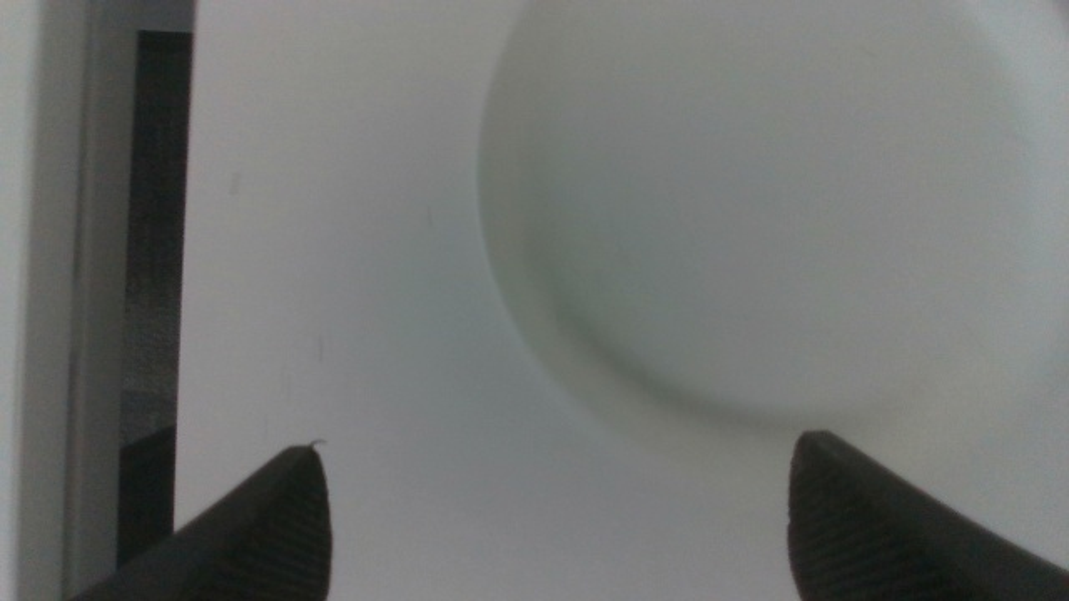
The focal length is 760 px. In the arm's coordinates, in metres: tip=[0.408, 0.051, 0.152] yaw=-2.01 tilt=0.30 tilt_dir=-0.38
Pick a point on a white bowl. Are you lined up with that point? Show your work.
White bowl: pixel (769, 199)
Going straight down, the gripper lands at: (556, 366)
Error right in the picture ≈ 0.070 m
Error up in the picture ≈ 0.053 m
Picture right, in the arm's axes = (cos(yaw), sin(yaw)) = (cos(-2.01), sin(-2.01)) = (-0.425, -0.905)
Picture up, in the arm's axes = (-sin(yaw), cos(yaw)) = (0.905, -0.425)
Move = error right × picture right + error up × picture up = 0.070 × (-0.425, -0.905) + 0.053 × (0.905, -0.425) = (0.018, -0.086) m
Target = tip + move = (0.408, 0.051) + (0.018, -0.086) = (0.426, -0.035) m
Length of the move = √(0.018² + (-0.086)²) = 0.088 m
Lined up (within 0.02 m)? 0.088 ≥ 0.02, so no
